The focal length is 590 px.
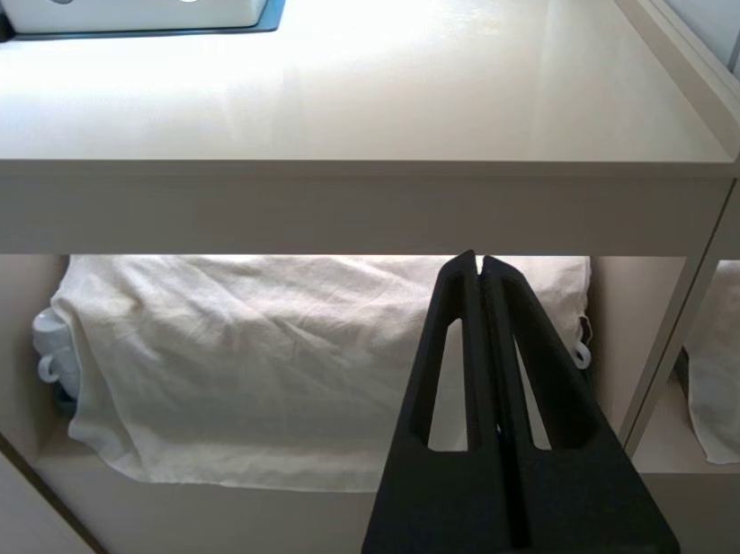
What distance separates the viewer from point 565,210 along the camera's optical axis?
19.35 inches

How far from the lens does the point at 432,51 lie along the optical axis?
2.130ft

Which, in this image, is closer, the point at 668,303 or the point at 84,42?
the point at 668,303

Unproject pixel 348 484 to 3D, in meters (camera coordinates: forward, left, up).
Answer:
(0.825, 0.030, -0.291)

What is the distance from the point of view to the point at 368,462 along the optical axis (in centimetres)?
82.6

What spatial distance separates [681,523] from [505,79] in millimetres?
748

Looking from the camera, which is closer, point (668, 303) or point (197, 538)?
point (668, 303)

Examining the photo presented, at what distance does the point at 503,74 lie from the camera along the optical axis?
594mm

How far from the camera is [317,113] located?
0.54 m

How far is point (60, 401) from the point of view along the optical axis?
0.90m

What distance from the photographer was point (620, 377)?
720mm

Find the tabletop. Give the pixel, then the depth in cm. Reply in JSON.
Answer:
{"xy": [301, 104], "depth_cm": 55.9}

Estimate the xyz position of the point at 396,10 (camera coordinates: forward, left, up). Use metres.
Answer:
(0.765, -0.035, 0.340)

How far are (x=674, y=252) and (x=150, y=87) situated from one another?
0.52 meters

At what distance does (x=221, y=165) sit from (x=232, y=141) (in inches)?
1.19

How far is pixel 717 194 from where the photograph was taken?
473 mm

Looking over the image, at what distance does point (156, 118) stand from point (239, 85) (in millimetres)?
92

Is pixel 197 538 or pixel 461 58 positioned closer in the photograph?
pixel 461 58
